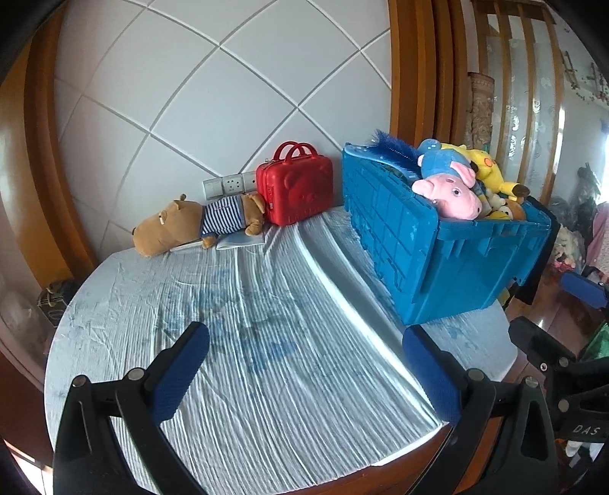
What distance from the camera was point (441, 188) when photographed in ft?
1.034

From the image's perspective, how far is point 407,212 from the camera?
1.165 ft

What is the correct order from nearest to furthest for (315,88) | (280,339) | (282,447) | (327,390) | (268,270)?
1. (282,447)
2. (327,390)
3. (280,339)
4. (268,270)
5. (315,88)

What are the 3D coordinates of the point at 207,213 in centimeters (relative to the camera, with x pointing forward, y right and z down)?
(74.1, -33.0, -14.9)

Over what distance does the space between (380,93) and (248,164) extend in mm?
702

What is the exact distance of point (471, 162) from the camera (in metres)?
0.366

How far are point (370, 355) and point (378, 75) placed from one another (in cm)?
112.1

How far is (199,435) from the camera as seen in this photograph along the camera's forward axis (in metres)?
0.298

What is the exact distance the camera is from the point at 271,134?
0.841 m

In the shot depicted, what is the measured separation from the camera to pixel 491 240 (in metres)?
0.320

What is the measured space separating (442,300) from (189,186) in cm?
94.4

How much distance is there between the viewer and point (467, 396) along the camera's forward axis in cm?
5.6

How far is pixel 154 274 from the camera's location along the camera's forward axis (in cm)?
66.1

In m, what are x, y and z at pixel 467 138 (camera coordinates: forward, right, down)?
(0.990, 0.959, -0.693)

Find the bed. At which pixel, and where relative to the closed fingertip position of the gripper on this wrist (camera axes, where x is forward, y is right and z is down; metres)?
(266, 343), offset (0.345, -0.081, 0.151)

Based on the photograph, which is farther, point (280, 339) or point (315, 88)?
point (315, 88)

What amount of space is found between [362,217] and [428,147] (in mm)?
262

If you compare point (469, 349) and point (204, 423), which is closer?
point (204, 423)
